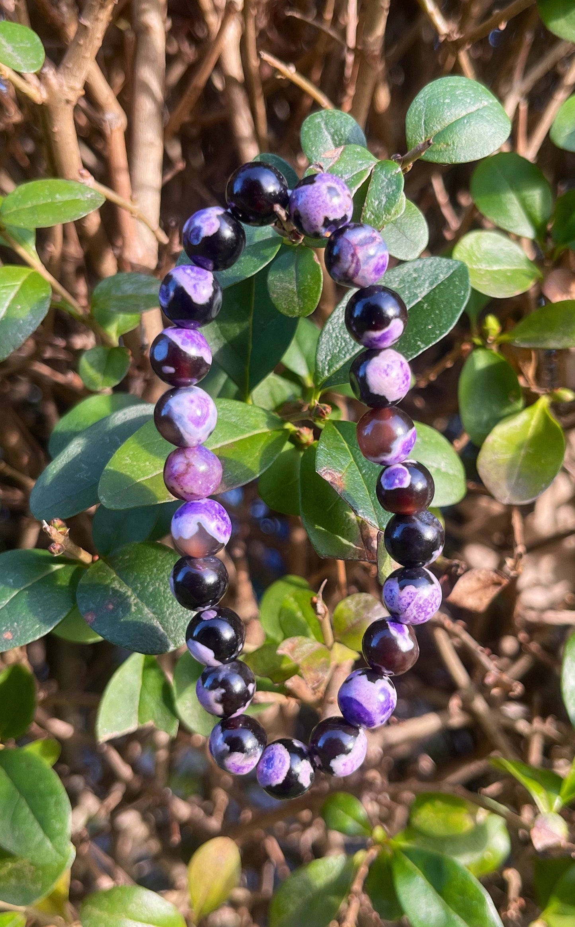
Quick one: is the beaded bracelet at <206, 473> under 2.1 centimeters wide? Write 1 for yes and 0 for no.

0

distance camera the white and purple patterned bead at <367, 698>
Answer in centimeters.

11.5 centimeters

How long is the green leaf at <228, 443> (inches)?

1.1 inches

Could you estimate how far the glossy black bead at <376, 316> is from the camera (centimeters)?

10.5 centimeters

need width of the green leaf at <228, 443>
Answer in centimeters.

1.3 centimeters

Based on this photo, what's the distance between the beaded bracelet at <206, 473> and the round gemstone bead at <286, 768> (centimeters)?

4.2 centimeters

